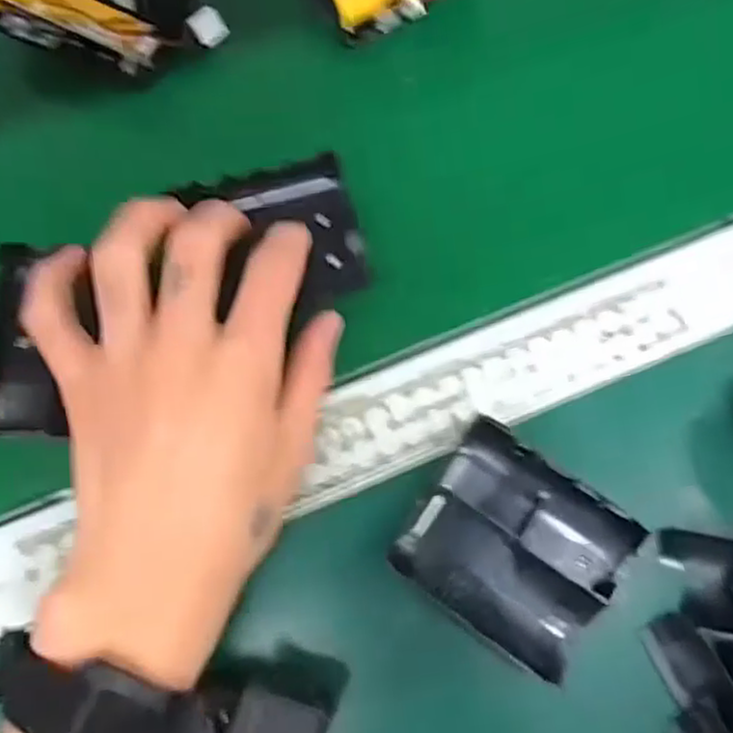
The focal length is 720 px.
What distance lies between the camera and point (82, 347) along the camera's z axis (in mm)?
268

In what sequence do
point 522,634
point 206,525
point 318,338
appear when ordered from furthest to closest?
point 318,338 > point 522,634 > point 206,525

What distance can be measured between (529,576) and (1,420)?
0.217 m

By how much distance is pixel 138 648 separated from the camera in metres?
0.232

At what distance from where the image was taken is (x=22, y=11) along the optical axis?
31.8 centimetres

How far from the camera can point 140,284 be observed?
10.38 inches

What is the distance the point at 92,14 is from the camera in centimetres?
31.9

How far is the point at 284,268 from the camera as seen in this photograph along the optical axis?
0.276 metres

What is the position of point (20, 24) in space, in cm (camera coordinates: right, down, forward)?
(-15.3, -15.2, 32.4)

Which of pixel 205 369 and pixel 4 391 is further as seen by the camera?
pixel 4 391

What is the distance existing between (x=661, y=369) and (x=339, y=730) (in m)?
0.218

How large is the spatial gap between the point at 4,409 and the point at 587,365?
0.241 metres

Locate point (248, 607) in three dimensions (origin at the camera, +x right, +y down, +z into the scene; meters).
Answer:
(-0.051, 0.105, 0.320)

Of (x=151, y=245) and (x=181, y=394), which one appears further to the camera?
(x=151, y=245)

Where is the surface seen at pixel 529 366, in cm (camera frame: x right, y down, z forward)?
(7.0, 0.0, 31.0)

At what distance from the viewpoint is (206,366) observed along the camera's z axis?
0.814ft

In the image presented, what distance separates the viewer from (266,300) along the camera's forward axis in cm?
26.7

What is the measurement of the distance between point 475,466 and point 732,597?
0.376 ft

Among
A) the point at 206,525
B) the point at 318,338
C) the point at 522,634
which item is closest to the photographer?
the point at 206,525

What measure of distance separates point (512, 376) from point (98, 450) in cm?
16.5

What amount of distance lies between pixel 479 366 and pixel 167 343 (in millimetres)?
132

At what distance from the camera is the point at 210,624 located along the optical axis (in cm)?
24.3

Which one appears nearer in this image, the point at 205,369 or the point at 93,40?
the point at 205,369
